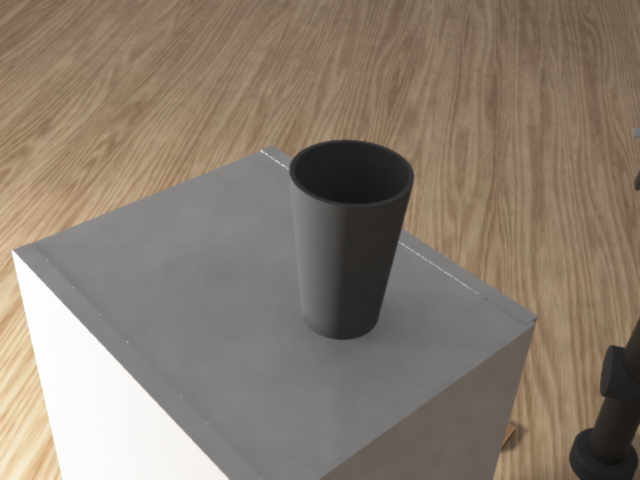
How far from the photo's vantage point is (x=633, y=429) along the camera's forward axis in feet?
3.58

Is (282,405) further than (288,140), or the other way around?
(288,140)

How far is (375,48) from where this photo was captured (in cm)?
226.4

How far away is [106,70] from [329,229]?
1753mm

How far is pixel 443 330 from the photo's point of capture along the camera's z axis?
539mm

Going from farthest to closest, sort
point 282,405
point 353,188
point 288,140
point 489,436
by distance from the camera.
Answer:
point 288,140
point 489,436
point 353,188
point 282,405

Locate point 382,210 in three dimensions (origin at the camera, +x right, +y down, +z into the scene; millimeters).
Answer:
(34, -16, 459)

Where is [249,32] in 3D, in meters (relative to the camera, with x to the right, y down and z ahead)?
(-0.196, -0.575, 2.309)

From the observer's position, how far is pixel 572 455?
1.16 m

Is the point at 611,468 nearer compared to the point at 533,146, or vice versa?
the point at 611,468

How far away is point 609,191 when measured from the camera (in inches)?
68.73

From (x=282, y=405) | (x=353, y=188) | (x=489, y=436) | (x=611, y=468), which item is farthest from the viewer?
(x=611, y=468)

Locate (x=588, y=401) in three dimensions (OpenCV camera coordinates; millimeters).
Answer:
(409, 246, 1270)

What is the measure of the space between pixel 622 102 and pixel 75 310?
6.007 feet

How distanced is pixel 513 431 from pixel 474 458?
2.102 feet

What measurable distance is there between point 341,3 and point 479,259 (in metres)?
1.25

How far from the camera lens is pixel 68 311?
21.20 inches

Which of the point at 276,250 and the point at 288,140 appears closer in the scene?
the point at 276,250

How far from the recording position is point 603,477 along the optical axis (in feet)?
3.68

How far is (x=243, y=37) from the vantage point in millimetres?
2281

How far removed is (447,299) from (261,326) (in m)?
0.13

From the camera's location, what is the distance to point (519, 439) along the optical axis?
1204mm

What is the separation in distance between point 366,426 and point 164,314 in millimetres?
154
